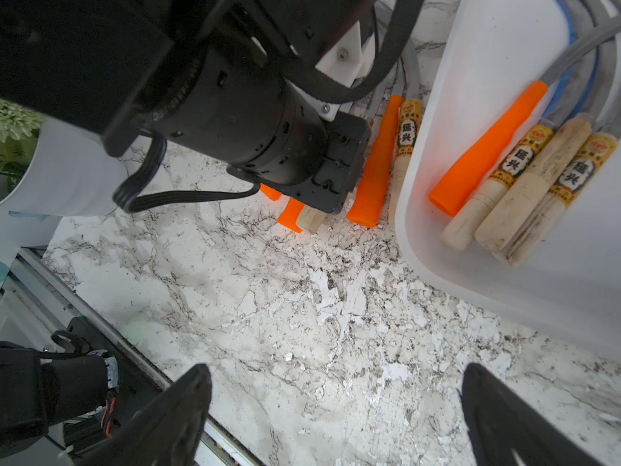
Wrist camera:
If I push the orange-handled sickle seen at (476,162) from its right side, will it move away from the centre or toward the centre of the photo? Toward the centre
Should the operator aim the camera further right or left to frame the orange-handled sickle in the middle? Right
